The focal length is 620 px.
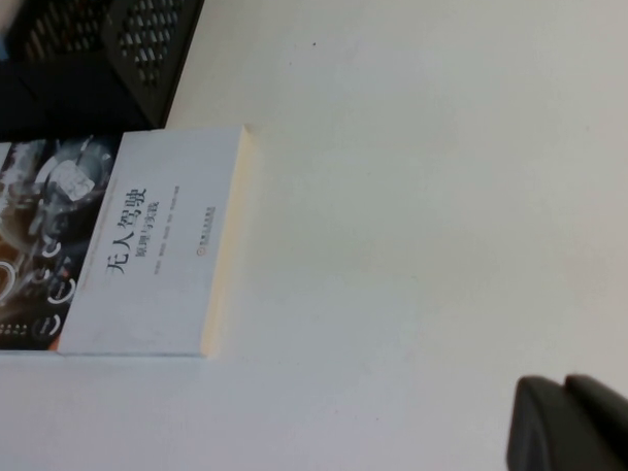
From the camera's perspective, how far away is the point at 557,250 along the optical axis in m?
0.394

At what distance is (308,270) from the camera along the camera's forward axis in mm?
424

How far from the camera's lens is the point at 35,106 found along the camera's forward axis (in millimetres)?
510

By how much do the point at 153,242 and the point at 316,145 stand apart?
0.142 meters

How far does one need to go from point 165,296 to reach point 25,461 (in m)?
0.135

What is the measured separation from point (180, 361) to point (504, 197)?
0.790ft

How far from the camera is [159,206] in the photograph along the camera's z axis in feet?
1.545

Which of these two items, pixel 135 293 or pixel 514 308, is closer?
pixel 514 308

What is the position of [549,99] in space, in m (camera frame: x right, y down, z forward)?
(0.168, -0.097, 0.455)

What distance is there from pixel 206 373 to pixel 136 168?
0.185 m

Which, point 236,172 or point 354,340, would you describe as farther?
point 236,172

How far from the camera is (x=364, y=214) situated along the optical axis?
0.438m

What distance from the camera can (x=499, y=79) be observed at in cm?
47.4

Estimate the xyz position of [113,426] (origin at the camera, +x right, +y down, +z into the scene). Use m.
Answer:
(-0.127, 0.121, 0.395)

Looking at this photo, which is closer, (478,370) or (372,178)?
(478,370)

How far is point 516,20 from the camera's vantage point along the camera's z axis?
1.643 ft

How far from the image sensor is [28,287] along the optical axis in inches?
18.10

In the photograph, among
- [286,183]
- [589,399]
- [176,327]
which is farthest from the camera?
[286,183]

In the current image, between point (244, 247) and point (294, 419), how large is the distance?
5.16 inches

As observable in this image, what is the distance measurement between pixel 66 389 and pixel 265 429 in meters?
0.143

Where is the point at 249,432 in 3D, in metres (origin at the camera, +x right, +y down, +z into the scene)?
(-0.039, 0.119, 0.375)

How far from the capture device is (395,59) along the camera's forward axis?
50.8 cm

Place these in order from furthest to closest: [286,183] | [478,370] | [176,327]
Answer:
[286,183] > [176,327] > [478,370]
